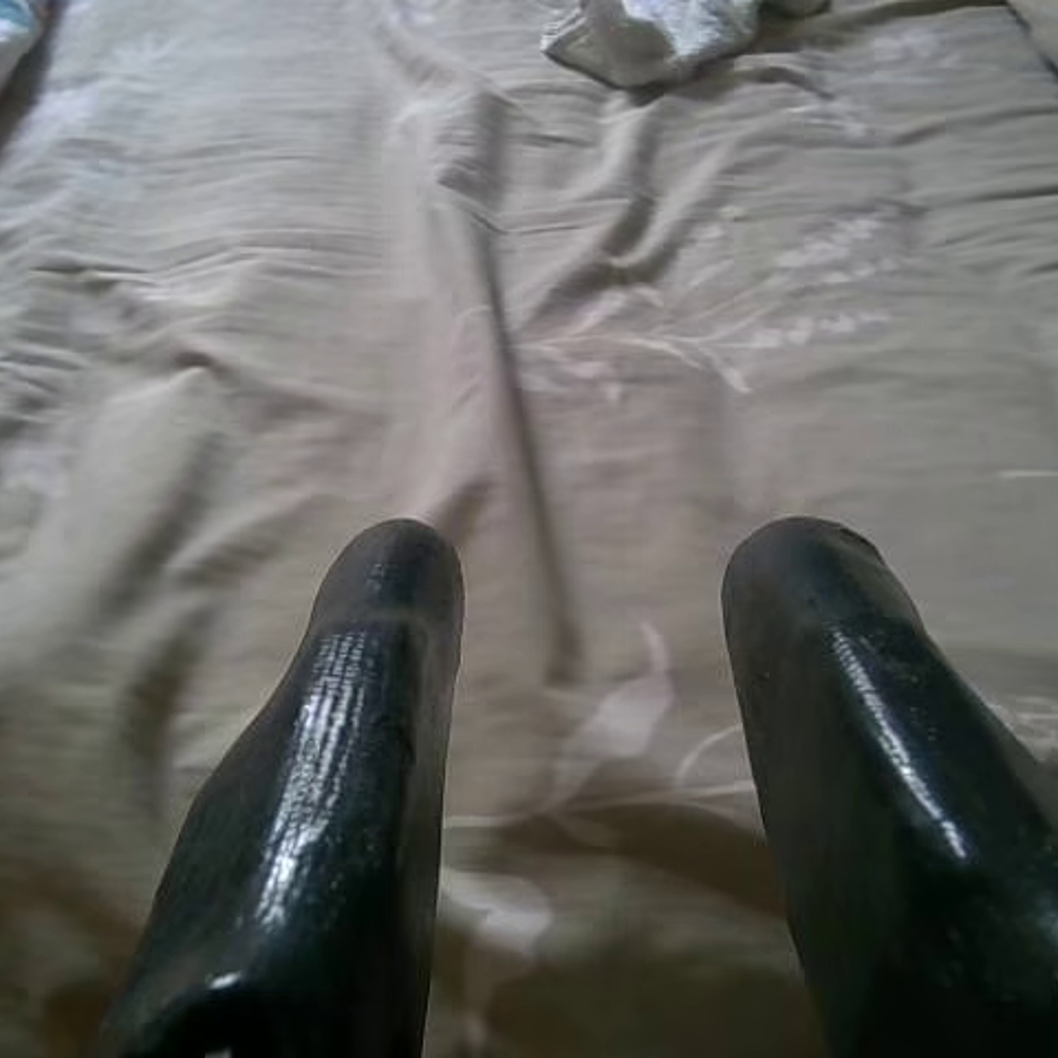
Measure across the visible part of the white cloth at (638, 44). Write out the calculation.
Actual span ≈ 12.2 cm
Edges: (543, 44), (746, 44)
Span in pixels = 746 − 543 = 203 px
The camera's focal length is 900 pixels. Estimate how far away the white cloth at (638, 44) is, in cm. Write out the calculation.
Depth = focal length × actual span ÷ span in pixels = 900 × 12.2 ÷ 203 = 54.1 cm
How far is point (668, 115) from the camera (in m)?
0.50
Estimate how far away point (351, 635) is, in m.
0.07
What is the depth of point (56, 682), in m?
0.26
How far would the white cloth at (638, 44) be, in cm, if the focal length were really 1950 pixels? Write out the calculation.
Depth = focal length × actual span ÷ span in pixels = 1950 × 12.2 ÷ 203 = 117.2 cm
